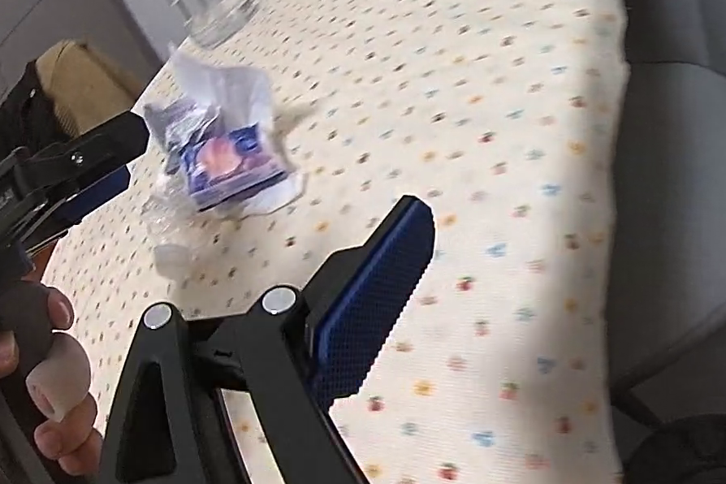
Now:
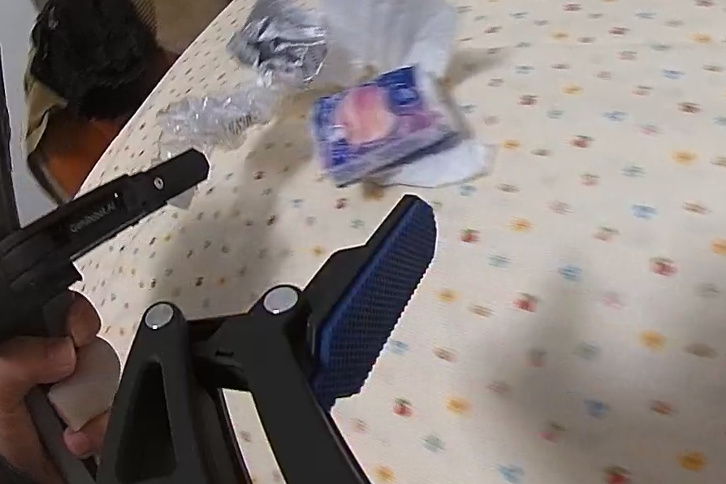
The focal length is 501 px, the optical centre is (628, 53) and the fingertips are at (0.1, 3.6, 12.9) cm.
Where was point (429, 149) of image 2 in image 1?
[267, 182]
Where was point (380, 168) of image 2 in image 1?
[232, 196]
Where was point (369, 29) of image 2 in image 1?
[218, 101]
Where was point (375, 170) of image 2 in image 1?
[228, 198]
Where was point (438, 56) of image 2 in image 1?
[267, 113]
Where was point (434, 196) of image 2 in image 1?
[272, 218]
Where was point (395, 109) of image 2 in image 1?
[241, 153]
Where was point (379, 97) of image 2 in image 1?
[230, 145]
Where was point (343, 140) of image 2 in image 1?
[203, 174]
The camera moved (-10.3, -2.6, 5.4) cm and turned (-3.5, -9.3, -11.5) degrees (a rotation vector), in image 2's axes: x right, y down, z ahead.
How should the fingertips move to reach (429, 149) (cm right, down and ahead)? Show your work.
In image 1: (267, 182)
Lens distortion: too large to triangulate
Estimated depth ≈ 24.4 cm
Right of the camera ≈ -10.4 cm
Down from the camera ≈ 5.0 cm
Offset = (right, down, depth) - fingertips = (-10.4, 5.0, 24.4) - (0.1, 3.6, 12.9) = (-10.5, 1.4, 11.5) cm
Between the fingers? no
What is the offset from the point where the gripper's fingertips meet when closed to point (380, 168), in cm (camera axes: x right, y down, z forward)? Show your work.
In image 1: (232, 196)
Lens distortion: too large to triangulate
Estimated depth ≈ 23.2 cm
Right of the camera ≈ -12.9 cm
Down from the camera ≈ 6.0 cm
Offset = (right, down, depth) - fingertips = (-12.9, 6.0, 23.2) - (0.1, 3.6, 12.9) = (-13.0, 2.4, 10.3) cm
Between the fingers? no
